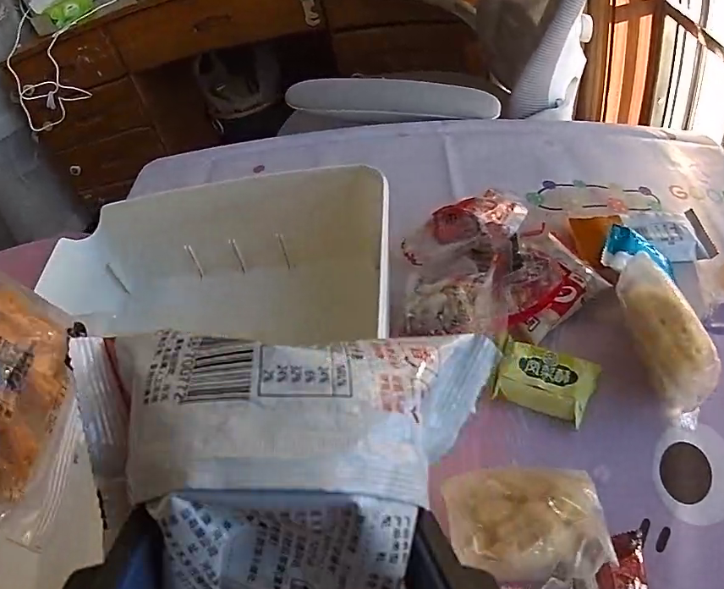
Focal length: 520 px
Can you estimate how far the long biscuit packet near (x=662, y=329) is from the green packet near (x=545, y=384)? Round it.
8 centimetres
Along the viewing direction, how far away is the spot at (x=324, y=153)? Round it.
51 centimetres
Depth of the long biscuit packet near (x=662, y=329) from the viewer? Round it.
27 centimetres
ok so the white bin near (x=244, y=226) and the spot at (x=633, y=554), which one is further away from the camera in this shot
the white bin near (x=244, y=226)
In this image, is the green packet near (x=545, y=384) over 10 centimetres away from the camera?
yes
